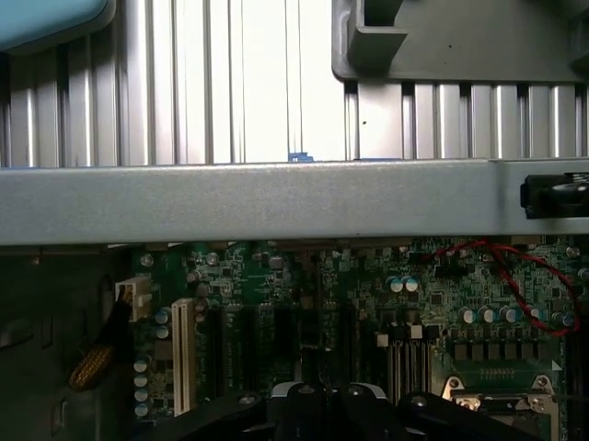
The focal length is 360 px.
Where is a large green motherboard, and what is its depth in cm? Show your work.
Position in the image: (383, 316)
Opposite edges: (134, 322), (563, 341)
Apparent size = √((563 - 134)² + (341 - 322)²) = 429 px
True size ≈ 27.3 cm
Distance from the camera = focal length · true size / apparent size = 360 · 27.3 / 429 = 22.9 cm
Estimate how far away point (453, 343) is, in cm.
22.9
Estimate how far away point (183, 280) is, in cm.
22.9
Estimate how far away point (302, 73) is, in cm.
24.8
